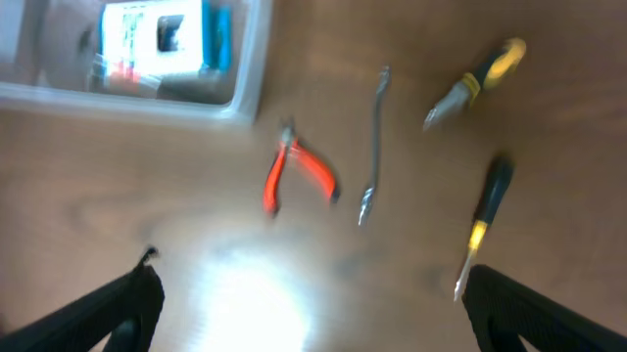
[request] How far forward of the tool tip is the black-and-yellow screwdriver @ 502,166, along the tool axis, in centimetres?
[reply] 23.4
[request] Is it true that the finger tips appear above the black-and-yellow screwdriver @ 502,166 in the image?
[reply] no
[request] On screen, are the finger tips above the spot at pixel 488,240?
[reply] no
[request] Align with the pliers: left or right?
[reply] left
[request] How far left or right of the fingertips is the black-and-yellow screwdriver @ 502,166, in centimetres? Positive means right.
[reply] +19.9
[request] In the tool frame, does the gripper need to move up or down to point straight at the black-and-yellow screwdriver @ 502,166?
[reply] down
